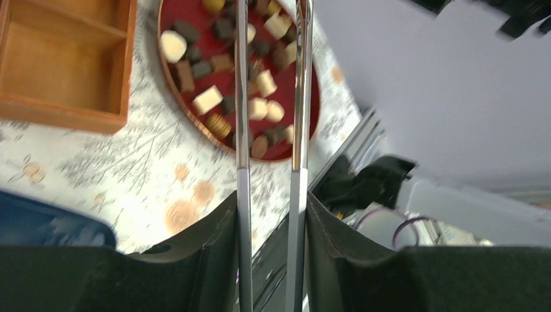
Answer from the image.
Pushing the round red plate @ 175,12 leftward: does that bring it nearer the image centre?
[A] yes [B] no
[B] no
If this photo were flipped top-to-bottom, on which side would the round red plate @ 175,12 appear, left or right?
[A] right [B] left
[B] left
